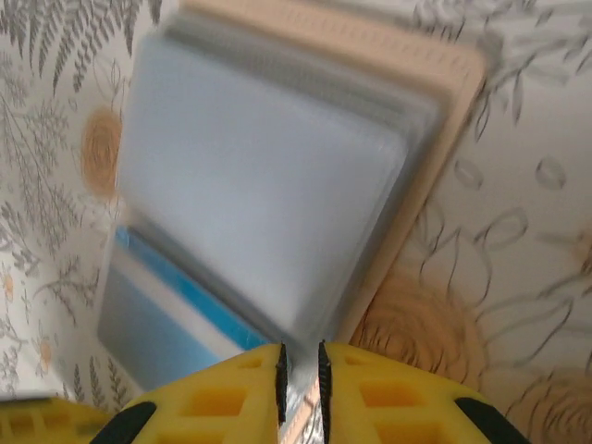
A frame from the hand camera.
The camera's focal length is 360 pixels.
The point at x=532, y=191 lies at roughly 0.075 m from the camera.
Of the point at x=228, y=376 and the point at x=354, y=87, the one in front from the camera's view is the point at x=228, y=376.
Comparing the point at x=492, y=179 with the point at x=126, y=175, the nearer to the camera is the point at x=492, y=179.
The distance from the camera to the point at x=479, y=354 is 0.083 m.
